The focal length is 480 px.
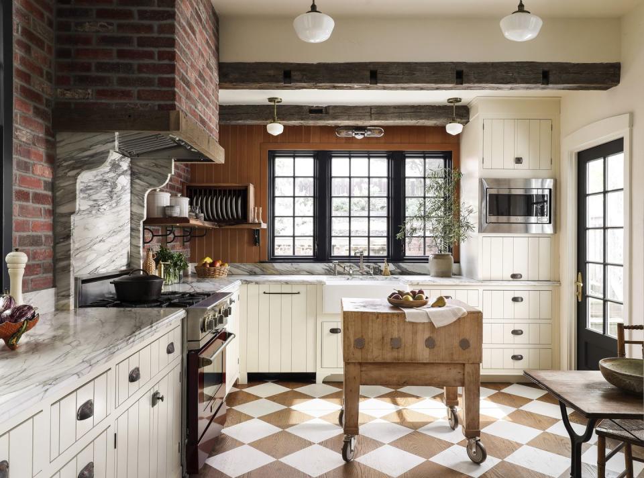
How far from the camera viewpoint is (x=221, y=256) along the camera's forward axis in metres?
5.36

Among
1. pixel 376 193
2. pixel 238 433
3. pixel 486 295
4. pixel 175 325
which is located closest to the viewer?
pixel 175 325

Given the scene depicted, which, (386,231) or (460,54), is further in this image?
(386,231)

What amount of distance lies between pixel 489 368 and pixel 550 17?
3110 mm

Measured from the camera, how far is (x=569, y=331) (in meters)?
4.48

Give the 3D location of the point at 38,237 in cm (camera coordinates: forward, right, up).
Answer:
(247, -146, 1)

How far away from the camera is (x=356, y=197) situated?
18.0 feet

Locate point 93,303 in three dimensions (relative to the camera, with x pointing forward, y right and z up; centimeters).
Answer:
(283, -135, -38)

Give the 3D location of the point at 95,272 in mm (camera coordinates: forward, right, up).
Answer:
(2930, -1388, -208)

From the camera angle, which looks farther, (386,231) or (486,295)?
(386,231)

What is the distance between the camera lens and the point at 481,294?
4652 millimetres

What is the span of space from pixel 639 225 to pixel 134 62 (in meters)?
3.49

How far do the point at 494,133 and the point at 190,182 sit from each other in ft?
10.7

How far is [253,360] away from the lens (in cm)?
463

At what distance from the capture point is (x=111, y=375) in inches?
68.9

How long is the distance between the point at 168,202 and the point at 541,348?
3762 millimetres

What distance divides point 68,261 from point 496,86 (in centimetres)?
321

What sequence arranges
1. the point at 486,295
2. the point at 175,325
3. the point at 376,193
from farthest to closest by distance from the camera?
1. the point at 376,193
2. the point at 486,295
3. the point at 175,325

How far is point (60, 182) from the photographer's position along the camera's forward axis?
261 centimetres

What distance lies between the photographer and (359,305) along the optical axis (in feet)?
10.1

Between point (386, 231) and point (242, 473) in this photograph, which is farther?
point (386, 231)

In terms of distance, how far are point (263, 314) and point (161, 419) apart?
233 centimetres

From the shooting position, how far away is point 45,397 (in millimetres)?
1261
